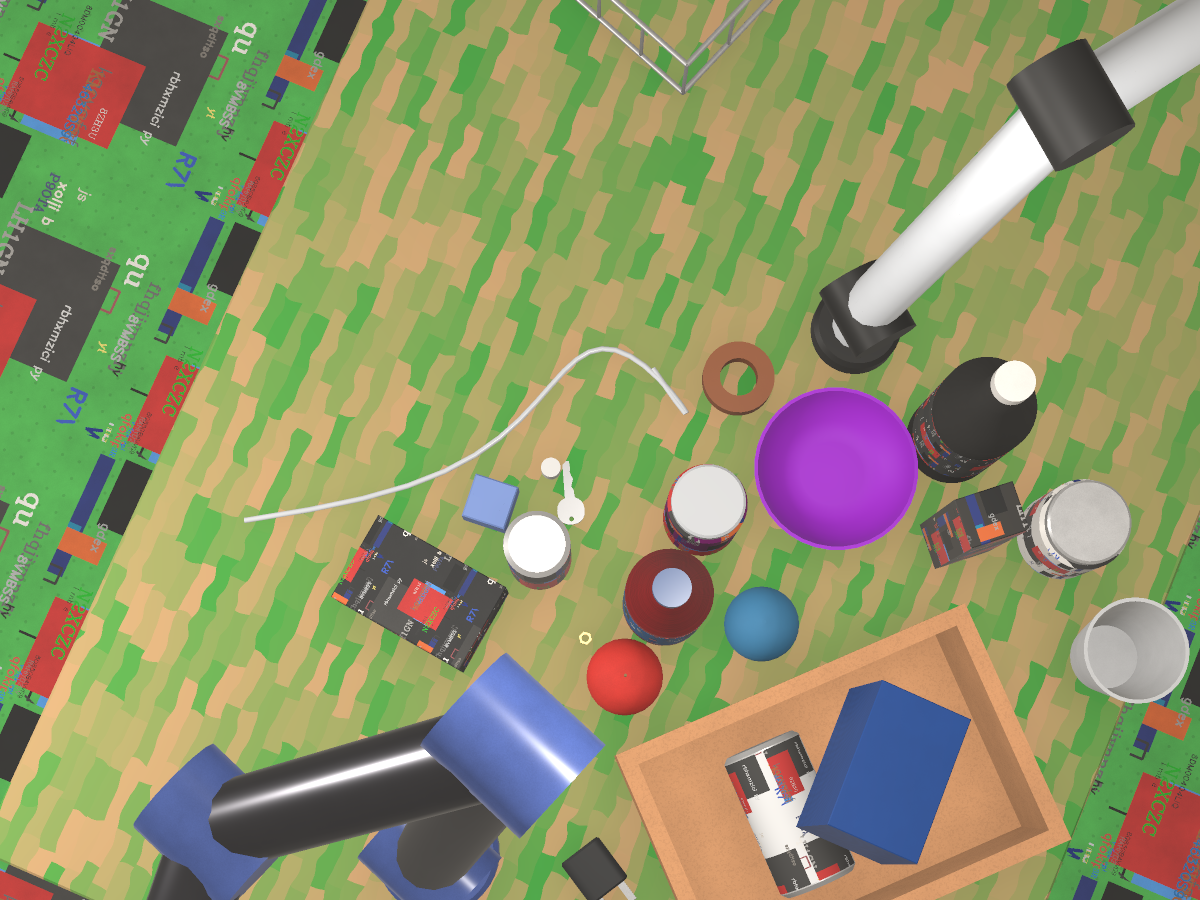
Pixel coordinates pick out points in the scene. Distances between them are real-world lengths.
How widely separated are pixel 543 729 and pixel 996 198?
1.581ft

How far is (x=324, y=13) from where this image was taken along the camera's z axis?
9.065 feet

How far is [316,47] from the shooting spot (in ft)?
9.047

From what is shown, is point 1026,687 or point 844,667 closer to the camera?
point 844,667

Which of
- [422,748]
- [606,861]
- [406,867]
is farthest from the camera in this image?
[606,861]

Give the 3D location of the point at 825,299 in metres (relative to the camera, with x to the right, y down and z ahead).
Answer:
(0.182, -0.122, 1.904)

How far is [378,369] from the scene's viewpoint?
78.79 inches

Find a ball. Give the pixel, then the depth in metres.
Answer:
(761, 624), 1.913 metres

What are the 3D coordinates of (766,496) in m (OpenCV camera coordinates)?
(0.138, 0.039, 1.959)

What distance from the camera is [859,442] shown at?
6.533ft

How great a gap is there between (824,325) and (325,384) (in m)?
0.425

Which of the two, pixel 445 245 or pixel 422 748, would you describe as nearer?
pixel 422 748

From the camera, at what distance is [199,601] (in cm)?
197.4

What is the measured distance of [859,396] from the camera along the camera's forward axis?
6.445 ft

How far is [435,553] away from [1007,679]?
1.607 feet

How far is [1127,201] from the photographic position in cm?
202.5

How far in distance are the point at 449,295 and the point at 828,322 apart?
0.323 meters

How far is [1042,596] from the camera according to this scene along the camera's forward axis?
6.494 ft
